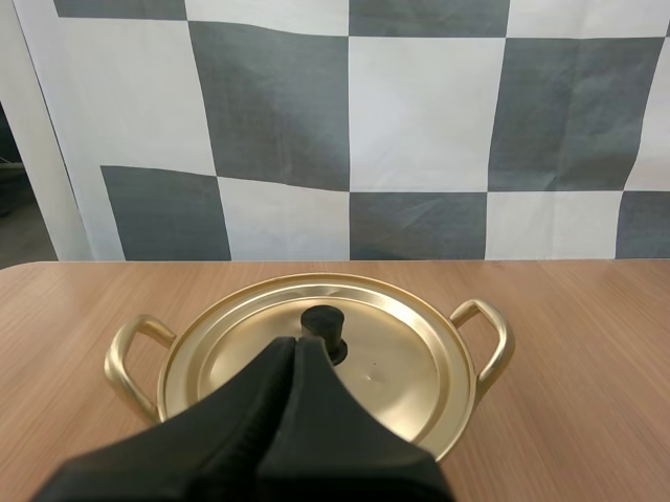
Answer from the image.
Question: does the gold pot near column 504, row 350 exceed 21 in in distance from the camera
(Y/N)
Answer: N

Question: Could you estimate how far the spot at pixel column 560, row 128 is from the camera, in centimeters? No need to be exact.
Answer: The distance from the camera to the spot at pixel column 560, row 128 is 43 cm.

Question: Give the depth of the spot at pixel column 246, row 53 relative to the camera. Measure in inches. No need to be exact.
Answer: The estimated depth of the spot at pixel column 246, row 53 from the camera is 16 in.

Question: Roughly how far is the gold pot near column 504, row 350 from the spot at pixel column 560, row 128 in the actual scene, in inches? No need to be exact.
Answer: From the gold pot near column 504, row 350 to the spot at pixel column 560, row 128 it is 13 in.

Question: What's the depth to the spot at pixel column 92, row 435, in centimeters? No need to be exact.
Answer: In camera coordinates, the spot at pixel column 92, row 435 has a depth of 26 cm.

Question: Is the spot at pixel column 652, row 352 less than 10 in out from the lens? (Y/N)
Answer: N

